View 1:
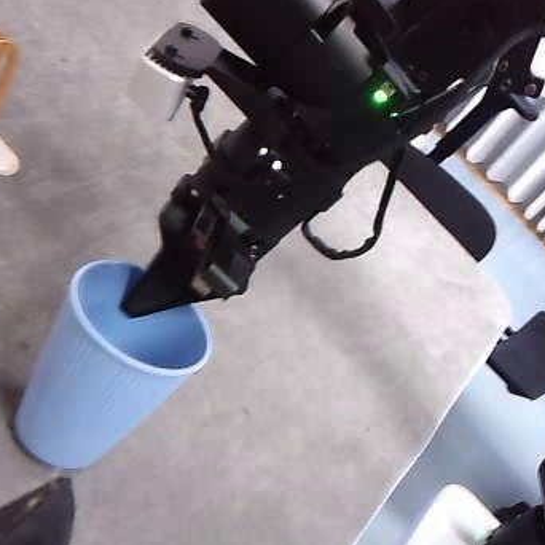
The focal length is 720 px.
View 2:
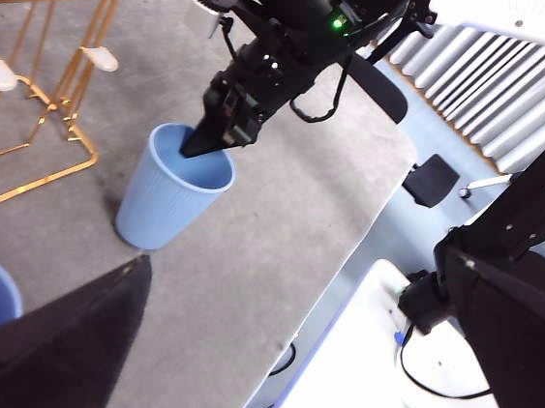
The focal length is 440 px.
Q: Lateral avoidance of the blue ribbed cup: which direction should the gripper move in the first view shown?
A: right
